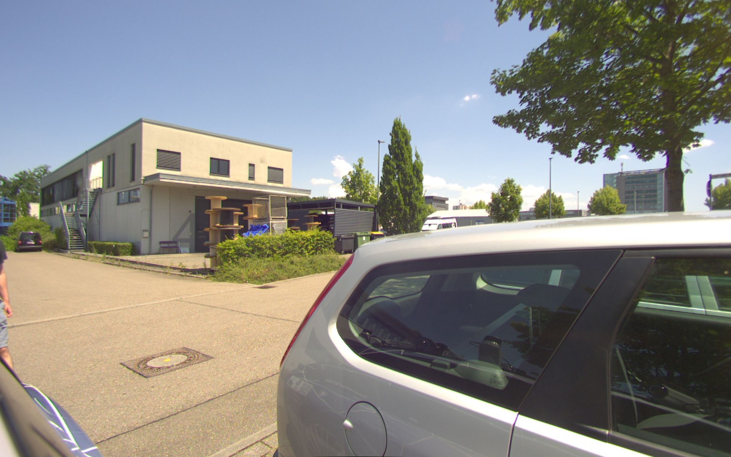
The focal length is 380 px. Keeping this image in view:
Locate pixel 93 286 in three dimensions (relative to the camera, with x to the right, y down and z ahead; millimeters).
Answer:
(-8023, 1739, 11455)

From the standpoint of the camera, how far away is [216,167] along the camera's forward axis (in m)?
29.9

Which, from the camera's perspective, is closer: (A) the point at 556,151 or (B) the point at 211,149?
(A) the point at 556,151

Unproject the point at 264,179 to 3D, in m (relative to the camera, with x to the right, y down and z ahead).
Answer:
(-8.25, -3.97, 32.92)

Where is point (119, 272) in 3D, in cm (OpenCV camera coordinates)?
(-1058, 193, 1673)

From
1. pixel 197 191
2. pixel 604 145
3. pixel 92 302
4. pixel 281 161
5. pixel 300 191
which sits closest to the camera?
pixel 92 302

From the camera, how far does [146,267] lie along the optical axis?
1833 centimetres

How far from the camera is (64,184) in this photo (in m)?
46.7

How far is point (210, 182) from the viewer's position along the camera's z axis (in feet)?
86.4

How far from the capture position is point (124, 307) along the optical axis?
7919 mm

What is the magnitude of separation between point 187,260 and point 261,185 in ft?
30.6

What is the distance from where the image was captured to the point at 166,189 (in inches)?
1067

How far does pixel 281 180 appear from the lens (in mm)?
34288

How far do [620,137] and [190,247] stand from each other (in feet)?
88.7

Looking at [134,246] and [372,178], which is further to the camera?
[372,178]

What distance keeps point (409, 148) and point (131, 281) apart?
1962 cm

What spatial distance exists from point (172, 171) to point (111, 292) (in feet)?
63.9

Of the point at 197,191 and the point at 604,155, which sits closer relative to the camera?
the point at 604,155

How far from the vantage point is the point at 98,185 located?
121ft

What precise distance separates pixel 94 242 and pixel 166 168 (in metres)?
13.7

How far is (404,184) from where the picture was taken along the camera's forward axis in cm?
2655

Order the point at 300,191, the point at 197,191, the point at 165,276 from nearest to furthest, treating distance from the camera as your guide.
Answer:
the point at 165,276 → the point at 197,191 → the point at 300,191

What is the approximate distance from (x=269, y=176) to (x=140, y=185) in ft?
33.8
